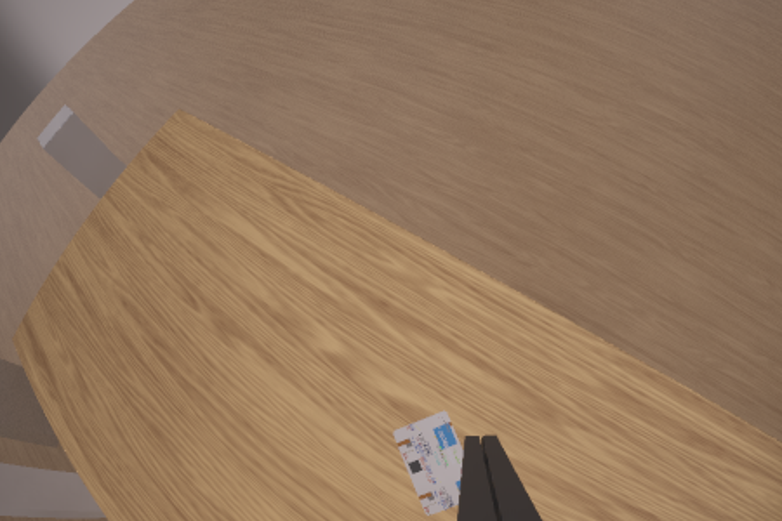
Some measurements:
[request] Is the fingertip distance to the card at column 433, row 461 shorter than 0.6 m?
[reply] Yes.
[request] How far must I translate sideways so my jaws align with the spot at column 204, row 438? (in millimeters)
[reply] left by 266
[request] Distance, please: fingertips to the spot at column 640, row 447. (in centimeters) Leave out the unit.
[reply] 31.6
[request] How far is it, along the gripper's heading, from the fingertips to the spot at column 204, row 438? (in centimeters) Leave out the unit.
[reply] 28.0
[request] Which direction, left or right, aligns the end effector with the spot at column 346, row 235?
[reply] left
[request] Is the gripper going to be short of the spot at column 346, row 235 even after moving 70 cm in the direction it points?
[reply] No.
